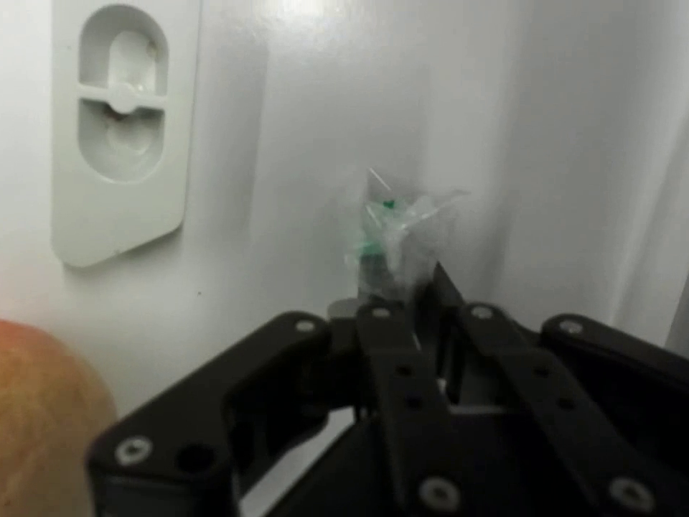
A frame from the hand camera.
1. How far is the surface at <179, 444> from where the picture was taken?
3 in.
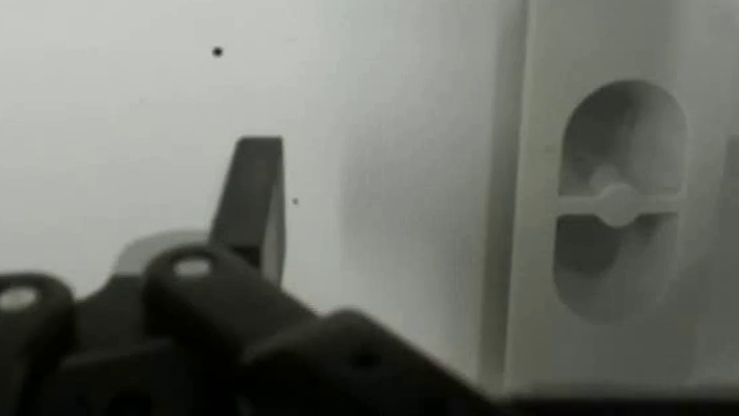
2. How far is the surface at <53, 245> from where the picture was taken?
7 in.
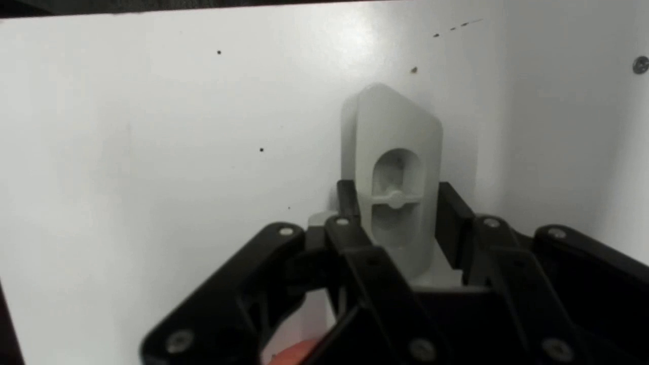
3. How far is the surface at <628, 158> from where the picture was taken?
7 in.
